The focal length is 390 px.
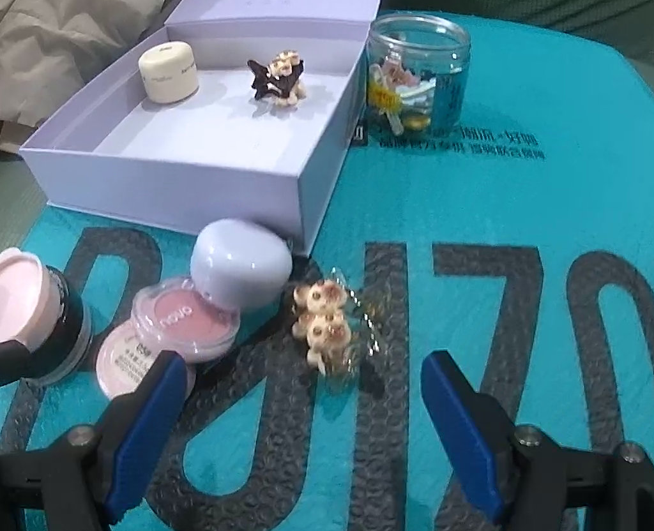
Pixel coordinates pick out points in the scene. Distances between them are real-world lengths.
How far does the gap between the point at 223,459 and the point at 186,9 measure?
1.373 ft

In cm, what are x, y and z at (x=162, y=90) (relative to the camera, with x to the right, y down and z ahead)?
(-14.8, -16.0, 31.0)

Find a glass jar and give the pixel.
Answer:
(418, 78)

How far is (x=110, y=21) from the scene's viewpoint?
0.312m

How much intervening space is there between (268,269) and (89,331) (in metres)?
0.115

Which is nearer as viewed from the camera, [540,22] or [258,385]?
[258,385]

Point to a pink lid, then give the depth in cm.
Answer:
[12,320], 14.5 cm

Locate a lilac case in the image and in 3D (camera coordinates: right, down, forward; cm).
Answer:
(242, 266), at (-3.9, 0.1, 17.7)

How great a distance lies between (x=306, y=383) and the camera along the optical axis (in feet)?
0.605

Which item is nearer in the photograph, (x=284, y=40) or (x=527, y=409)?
(x=527, y=409)

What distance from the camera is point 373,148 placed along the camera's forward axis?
280 millimetres

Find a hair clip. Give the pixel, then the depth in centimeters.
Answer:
(322, 320), 15.8 centimeters

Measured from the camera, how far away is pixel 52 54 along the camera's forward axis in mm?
291

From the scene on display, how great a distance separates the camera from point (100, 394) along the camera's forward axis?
17.7 centimetres

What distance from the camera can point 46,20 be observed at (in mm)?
272

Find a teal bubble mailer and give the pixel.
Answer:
[593,205]

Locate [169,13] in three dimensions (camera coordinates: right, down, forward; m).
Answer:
(-0.177, -0.289, 0.357)

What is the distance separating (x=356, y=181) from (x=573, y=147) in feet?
0.654

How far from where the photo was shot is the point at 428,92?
25.0 centimetres

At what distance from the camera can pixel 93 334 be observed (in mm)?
197

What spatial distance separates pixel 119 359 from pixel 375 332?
12.8cm

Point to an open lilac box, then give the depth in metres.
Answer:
(178, 173), 0.193 metres

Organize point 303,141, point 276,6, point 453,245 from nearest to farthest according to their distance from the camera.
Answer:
point 453,245 → point 303,141 → point 276,6
